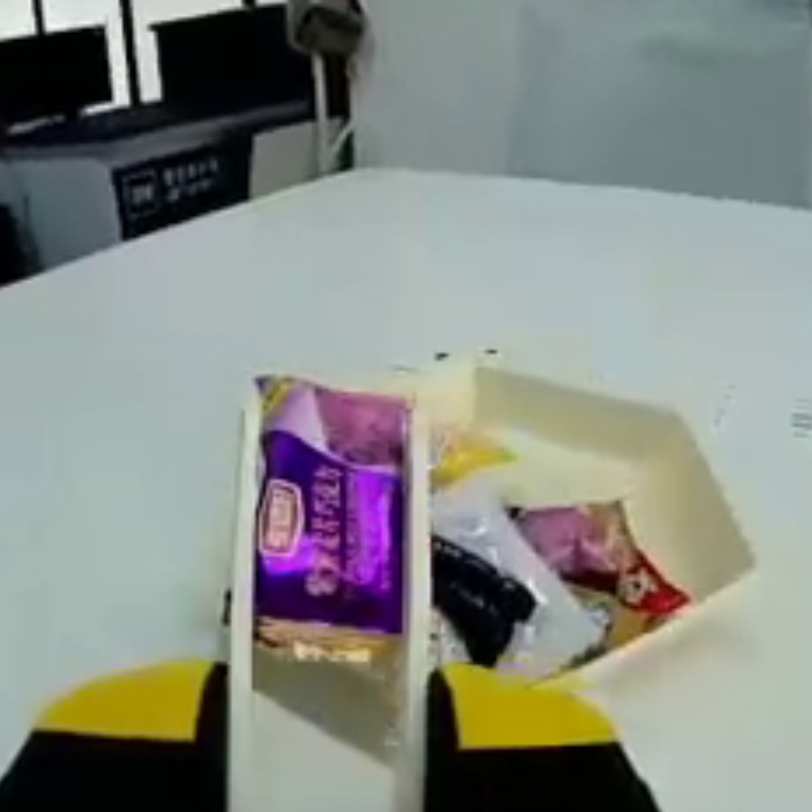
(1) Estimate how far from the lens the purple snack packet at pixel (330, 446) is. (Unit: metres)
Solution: 0.150 metres.
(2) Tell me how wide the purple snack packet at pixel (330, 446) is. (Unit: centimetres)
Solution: 2.8 centimetres.
